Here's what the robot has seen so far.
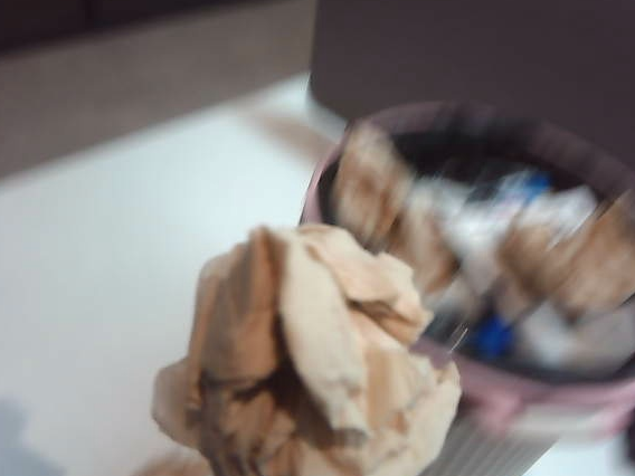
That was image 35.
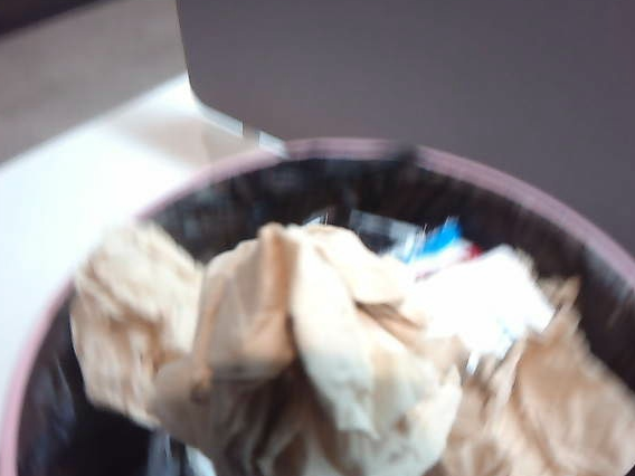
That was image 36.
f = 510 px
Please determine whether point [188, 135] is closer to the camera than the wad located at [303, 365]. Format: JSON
{"answer": false}
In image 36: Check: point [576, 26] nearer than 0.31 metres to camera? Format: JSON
{"answer": false}
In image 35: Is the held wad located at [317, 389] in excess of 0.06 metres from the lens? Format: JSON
{"answer": true}
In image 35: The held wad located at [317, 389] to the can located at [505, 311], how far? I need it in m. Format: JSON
{"answer_m": 0.241}
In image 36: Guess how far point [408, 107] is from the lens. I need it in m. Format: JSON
{"answer_m": 0.527}
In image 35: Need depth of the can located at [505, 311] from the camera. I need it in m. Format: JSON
{"answer_m": 0.294}
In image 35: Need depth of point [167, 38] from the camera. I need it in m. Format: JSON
{"answer_m": 2.971}
